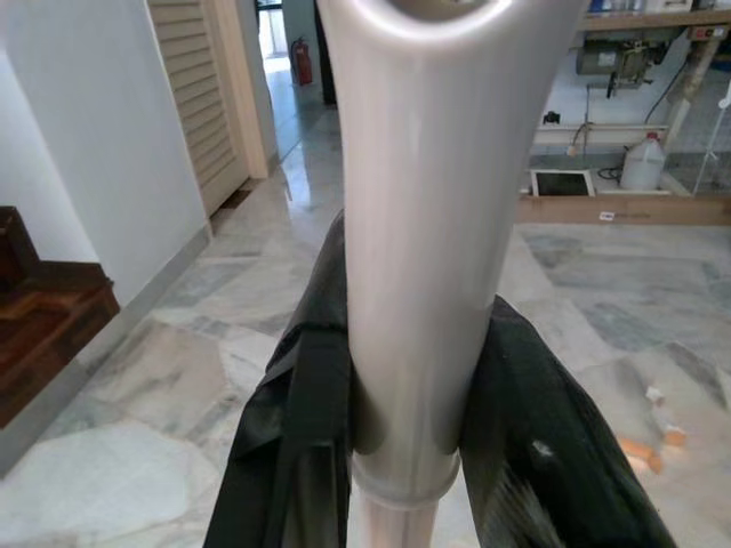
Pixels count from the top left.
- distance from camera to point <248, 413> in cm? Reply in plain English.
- 6.2 cm.
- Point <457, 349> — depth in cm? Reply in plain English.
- Roughly 6.5 cm from the viewpoint.
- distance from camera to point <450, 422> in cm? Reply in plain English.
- Point <450, 422> sits about 7.7 cm away.
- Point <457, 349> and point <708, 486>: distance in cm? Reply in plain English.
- About 108.0 cm apart.
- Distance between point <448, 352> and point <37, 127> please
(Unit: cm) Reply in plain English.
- 127.0 cm or so.
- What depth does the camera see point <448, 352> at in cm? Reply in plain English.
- That's 6.5 cm.
